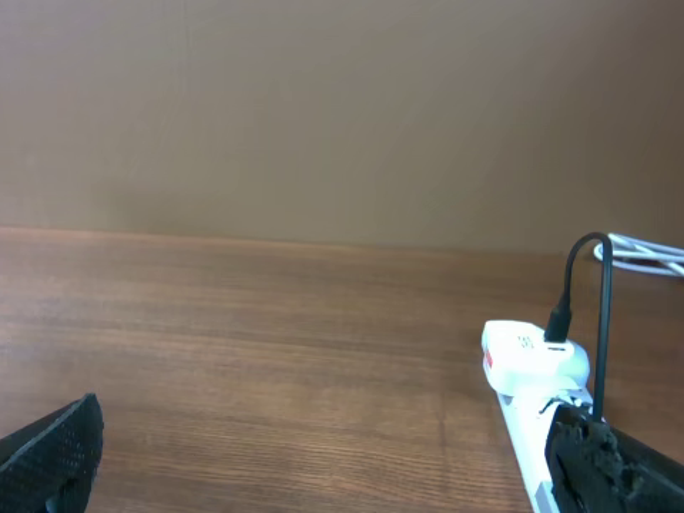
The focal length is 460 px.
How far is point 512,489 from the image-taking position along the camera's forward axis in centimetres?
30.2

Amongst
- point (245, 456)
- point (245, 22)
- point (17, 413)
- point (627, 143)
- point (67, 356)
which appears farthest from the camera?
point (627, 143)

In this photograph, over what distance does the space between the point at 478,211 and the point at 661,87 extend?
0.808 ft

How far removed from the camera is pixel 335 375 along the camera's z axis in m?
0.40

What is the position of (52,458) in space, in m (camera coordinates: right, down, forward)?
(-0.049, 0.034, 0.076)

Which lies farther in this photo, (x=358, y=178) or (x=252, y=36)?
(x=358, y=178)

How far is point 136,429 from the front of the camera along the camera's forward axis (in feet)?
1.08

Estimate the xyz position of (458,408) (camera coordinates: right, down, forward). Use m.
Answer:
(0.091, 0.119, 0.367)

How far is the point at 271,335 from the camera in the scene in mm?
443

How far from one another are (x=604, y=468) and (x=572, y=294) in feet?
1.69

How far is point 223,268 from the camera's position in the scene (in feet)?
1.86

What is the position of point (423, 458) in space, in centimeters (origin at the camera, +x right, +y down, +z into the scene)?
(5.7, 14.0, 32.2)

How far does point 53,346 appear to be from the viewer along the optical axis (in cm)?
41.2

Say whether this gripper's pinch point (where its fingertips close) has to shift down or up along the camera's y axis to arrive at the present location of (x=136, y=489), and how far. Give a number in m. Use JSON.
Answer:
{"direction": "down", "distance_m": 0.113}

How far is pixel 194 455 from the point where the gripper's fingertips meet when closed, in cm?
26.0

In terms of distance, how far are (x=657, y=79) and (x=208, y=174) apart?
55.5 centimetres

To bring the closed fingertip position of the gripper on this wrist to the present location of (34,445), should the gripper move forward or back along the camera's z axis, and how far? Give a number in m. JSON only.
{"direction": "back", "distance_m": 0.023}

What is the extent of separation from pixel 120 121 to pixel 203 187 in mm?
133

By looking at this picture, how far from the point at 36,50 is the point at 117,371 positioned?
434mm

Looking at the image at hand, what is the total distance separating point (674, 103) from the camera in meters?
0.55

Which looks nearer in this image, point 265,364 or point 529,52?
point 265,364

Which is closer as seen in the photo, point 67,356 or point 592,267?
point 67,356

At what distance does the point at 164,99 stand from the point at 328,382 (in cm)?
41.5

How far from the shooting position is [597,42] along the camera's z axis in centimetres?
52.6

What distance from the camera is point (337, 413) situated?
1.166 feet

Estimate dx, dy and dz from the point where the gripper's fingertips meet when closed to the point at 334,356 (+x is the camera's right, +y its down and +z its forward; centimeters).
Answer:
(-0.4, 5.6, 32.3)

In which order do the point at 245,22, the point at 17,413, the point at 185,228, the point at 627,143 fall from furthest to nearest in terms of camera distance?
the point at 185,228, the point at 627,143, the point at 245,22, the point at 17,413
